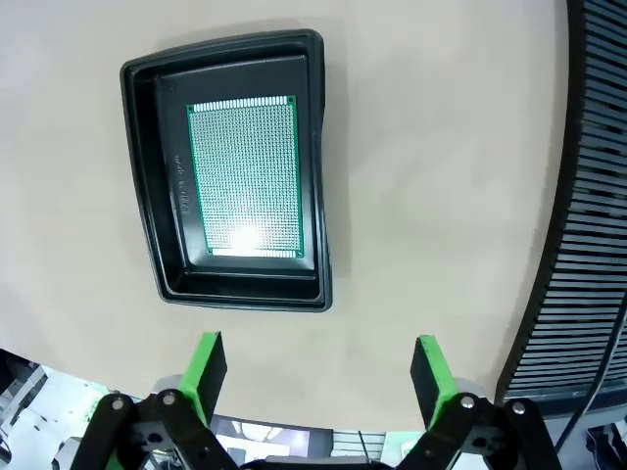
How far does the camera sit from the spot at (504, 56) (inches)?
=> 7.2 in
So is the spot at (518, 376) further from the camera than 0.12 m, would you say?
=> yes
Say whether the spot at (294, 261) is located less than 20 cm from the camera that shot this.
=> no
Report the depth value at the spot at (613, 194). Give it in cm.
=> 18.8 cm
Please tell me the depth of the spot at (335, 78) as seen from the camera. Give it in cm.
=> 21.0 cm
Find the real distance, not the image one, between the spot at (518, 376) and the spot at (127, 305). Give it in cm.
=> 38.6 cm
